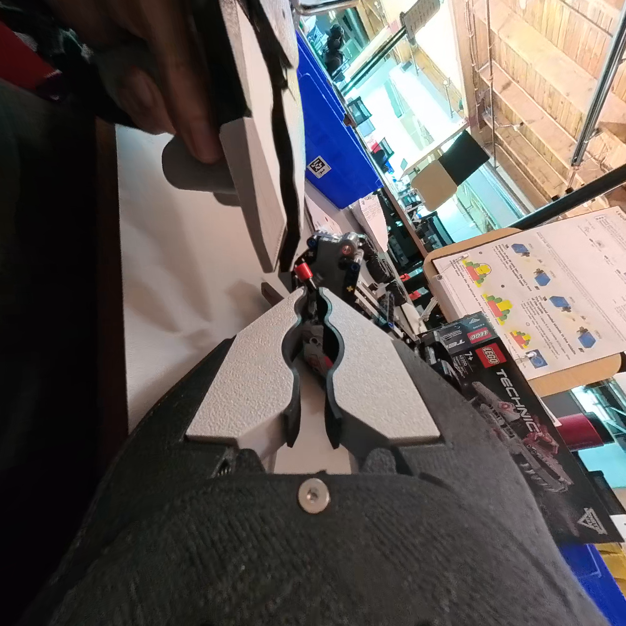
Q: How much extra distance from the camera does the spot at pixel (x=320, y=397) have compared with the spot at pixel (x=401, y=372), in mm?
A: Around 134 millimetres, I think.
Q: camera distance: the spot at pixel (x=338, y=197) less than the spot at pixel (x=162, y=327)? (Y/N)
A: N
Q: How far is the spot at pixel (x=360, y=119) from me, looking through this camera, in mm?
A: It's 3586 millimetres away.
